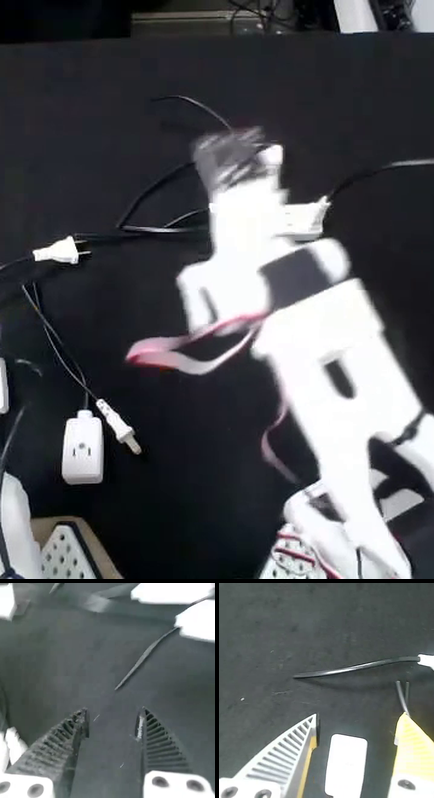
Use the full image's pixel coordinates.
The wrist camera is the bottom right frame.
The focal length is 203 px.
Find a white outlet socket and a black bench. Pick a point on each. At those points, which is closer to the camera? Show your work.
White outlet socket: pixel (345, 764), depth ~ 16.5 cm
Black bench: pixel (259, 636), depth ~ 21.7 cm
Comparison: 16.5 < 21.7
Closer to the camera: white outlet socket
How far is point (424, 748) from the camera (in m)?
0.093
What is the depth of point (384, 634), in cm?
21.7
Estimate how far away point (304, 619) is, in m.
0.222
